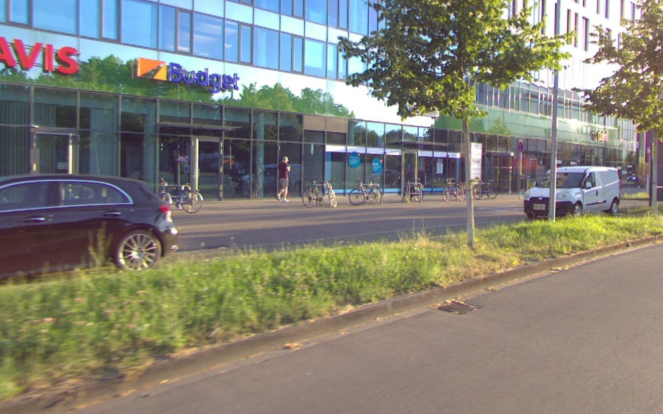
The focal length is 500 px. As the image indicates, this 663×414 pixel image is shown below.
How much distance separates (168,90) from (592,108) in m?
14.9

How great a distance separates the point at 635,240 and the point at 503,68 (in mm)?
5667

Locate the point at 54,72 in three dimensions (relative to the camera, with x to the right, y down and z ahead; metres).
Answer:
(-9.08, -4.24, 16.23)

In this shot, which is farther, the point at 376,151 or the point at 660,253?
the point at 376,151

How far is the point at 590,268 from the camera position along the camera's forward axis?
818 centimetres

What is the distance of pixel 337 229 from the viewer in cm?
1321

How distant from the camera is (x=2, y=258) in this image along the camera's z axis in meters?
6.13

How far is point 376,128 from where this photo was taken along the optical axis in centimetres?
2658

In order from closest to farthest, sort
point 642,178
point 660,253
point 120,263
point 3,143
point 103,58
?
point 120,263, point 660,253, point 3,143, point 103,58, point 642,178

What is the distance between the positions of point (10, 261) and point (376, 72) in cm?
633

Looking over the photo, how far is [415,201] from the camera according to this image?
73.2ft

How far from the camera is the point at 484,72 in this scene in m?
8.34

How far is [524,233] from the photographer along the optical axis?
1069 cm

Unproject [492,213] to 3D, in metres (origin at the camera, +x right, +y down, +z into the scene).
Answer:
(5.96, 0.21, 18.42)

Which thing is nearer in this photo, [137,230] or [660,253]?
[137,230]

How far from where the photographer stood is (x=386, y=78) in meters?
8.32

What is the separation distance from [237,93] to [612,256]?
15.4 metres

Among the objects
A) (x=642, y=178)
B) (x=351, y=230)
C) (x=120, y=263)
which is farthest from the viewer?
(x=642, y=178)

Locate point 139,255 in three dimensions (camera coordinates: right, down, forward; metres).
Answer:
(-2.77, 0.68, 7.29)

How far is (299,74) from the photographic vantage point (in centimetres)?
2243

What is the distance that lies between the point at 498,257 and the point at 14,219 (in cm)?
696

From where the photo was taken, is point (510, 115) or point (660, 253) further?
point (510, 115)

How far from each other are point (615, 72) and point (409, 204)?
8.91 metres
